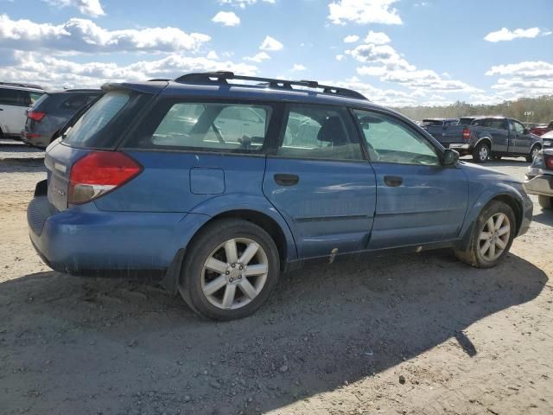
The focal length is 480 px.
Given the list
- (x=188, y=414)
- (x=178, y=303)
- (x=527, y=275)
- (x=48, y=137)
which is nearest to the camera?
(x=188, y=414)

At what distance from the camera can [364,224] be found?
13.1ft

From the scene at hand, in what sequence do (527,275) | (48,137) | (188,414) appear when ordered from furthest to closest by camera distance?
(48,137) → (527,275) → (188,414)

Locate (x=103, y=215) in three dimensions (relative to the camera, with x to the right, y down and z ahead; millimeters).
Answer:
(-1094, 52, 3035)

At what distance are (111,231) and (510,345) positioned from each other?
2.86 metres

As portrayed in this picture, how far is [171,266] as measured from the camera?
321cm

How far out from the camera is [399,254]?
187 inches

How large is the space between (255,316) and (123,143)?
1.58 metres

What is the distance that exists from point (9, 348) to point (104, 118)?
1618mm

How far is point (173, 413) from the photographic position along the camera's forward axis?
2506mm

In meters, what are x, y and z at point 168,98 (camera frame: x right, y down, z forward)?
(-0.75, -0.76, 3.33)

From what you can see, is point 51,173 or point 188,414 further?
point 51,173

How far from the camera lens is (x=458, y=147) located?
17422 millimetres

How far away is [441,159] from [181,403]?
3.17 meters

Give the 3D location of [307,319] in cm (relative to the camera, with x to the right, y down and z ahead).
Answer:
(23, 85, 365)

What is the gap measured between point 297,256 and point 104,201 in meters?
1.50

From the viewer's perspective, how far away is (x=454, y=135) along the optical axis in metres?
17.4

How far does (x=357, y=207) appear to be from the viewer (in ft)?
12.8

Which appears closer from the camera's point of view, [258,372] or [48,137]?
[258,372]

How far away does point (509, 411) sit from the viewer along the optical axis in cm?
269

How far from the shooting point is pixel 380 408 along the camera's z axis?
2.66 m

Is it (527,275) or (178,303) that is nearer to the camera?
(178,303)

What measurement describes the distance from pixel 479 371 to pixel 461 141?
15626mm
